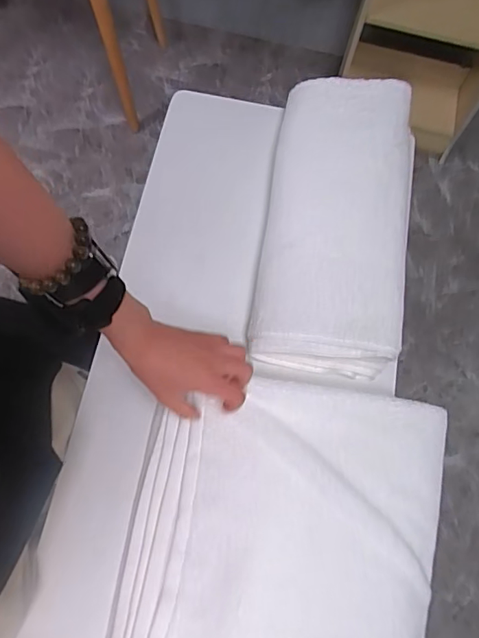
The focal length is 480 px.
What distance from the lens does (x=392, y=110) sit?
661mm

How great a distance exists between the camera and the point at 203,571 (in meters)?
0.523

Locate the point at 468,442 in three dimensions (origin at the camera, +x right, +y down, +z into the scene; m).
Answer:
(0.647, 0.348, 1.355)

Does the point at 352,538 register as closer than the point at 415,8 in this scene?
Yes

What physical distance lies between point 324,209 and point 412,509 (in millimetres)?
382

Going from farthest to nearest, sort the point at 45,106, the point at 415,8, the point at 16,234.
the point at 45,106, the point at 415,8, the point at 16,234

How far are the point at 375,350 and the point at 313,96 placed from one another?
38.9 centimetres

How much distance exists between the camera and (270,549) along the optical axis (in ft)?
1.729

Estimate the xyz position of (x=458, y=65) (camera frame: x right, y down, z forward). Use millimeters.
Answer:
(705, -815, 1530)

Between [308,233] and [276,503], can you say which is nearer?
[276,503]

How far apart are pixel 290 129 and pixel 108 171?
1134 mm

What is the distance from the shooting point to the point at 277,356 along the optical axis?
639 mm

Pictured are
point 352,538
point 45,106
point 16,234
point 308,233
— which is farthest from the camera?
point 45,106

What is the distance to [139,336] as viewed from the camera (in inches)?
18.63

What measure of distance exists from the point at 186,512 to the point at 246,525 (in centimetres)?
6.9

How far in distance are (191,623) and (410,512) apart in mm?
267

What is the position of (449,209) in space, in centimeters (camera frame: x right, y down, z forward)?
(70.7, -36.9, 161.0)

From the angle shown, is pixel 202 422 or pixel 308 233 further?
pixel 308 233

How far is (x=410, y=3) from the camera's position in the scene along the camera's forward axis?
129.1 centimetres

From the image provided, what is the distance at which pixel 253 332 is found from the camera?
606 mm

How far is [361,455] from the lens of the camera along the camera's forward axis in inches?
21.84

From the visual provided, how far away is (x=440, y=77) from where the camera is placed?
60.91 inches

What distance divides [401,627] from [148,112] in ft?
5.282
